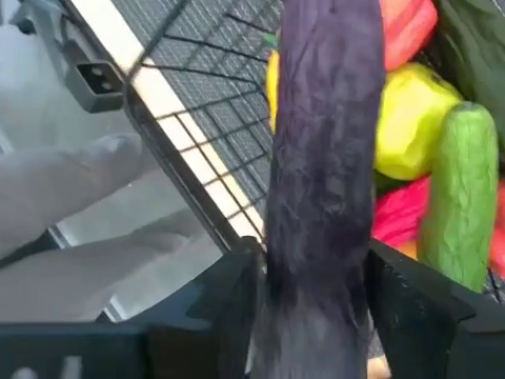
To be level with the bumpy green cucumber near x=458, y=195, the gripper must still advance 2.7 inches.
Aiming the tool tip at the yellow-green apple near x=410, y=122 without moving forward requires 2.6 inches to the right and 0.9 inches up.
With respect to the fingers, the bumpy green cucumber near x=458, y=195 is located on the right.
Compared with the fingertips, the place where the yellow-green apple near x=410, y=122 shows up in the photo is higher.
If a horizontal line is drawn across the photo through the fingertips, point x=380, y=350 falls below it.
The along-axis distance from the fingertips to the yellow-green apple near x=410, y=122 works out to 4.3 inches.
